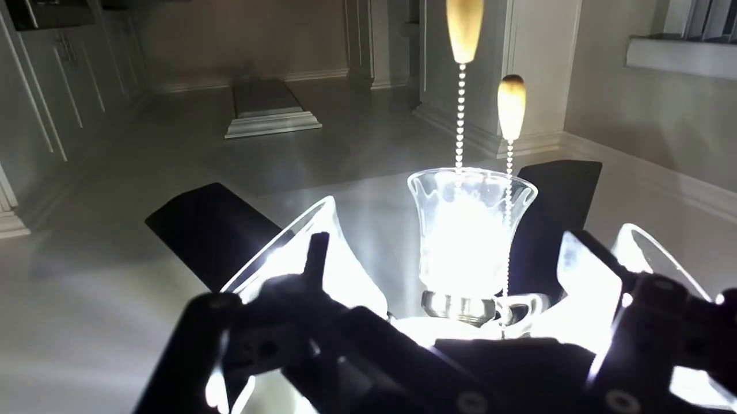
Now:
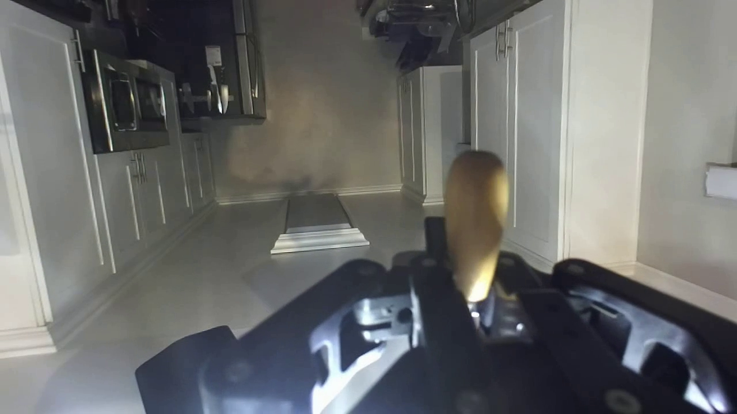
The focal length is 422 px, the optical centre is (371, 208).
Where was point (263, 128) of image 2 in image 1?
[194, 5]
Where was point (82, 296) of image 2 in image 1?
[41, 183]
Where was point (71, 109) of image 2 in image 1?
out of view
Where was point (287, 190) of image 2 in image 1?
[228, 76]
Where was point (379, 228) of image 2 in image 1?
[330, 111]
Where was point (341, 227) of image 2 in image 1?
[293, 111]
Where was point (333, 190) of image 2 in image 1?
[278, 75]
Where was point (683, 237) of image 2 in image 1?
[603, 106]
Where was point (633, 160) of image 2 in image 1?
[569, 35]
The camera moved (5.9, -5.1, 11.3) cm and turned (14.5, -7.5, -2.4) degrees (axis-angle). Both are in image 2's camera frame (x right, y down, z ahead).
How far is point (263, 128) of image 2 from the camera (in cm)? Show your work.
In image 1: (194, 5)
Lens distortion: small
Corrected for the turn = (194, 5) rotated by (-14.5, 7.5, 2.4) degrees = (273, 125)
Parallax in x = 273 − 263 = 10 px
Pixels from centre = 273 − 371 = -98 px
Depth = (focal length × move right − pixels from centre × move ahead) ÷ parallax = (422 × 5.9 − (-98) × 11.3) ÷ 10 = (2489.8 − (-1107.4)) ÷ 10 = 3597.2 ÷ 10 = 359.7 cm
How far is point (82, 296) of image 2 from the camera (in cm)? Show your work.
In image 1: (41, 183)
Lens distortion: small
Corrected for the turn = (41, 183) rotated by (-14.5, 7.5, 2.4) degrees = (118, 277)
Parallax in x = 118 − 82 = 36 px
Pixels from centre = 118 − 371 = -253 px
Depth = (focal length × move right − pixels from centre × move ahead) ÷ parallax = (422 × 5.9 − (-253) × 11.3) ÷ 36 = (2489.8 − (-2858.9)) ÷ 36 = 5348.7 ÷ 36 = 148.6 cm
